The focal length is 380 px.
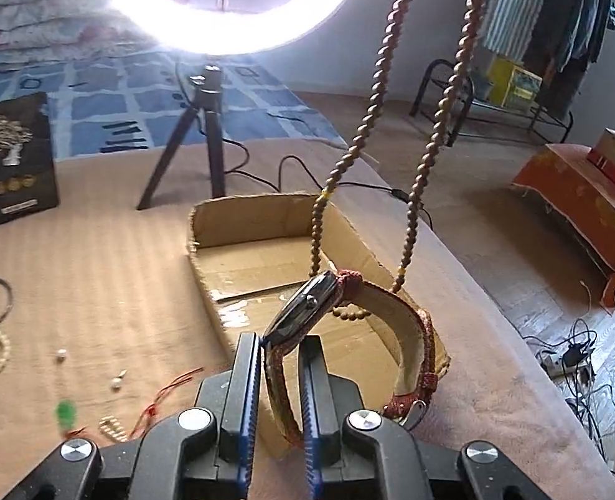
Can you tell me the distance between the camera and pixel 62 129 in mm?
568

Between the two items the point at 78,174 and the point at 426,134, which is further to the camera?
the point at 426,134

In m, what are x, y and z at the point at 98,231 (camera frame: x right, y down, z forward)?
(-0.247, -0.022, 0.407)

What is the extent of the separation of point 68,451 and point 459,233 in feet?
4.31

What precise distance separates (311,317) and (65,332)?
0.30m

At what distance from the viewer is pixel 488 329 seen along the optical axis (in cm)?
45.7

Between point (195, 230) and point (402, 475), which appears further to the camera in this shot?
point (195, 230)

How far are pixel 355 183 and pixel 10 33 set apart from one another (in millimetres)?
977

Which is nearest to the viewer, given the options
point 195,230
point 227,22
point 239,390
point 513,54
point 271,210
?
point 239,390

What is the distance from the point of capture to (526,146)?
7.592ft

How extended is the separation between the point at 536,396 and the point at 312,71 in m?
1.82

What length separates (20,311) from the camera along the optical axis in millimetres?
301

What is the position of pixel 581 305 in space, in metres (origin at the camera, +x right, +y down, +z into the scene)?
(1.004, 0.200, 1.126)

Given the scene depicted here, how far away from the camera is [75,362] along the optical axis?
0.29m

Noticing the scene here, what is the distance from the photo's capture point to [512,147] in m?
2.16

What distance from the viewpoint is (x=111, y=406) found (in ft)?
0.89

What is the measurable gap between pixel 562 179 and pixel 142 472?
1766 mm

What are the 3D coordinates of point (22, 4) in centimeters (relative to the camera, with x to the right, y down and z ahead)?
(-72.9, -65.1, 63.4)

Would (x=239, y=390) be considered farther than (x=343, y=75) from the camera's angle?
No

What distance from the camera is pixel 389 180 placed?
1382mm

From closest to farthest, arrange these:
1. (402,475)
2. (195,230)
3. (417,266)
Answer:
1. (402,475)
2. (195,230)
3. (417,266)

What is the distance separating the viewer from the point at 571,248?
1415 mm

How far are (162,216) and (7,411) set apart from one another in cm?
29.9
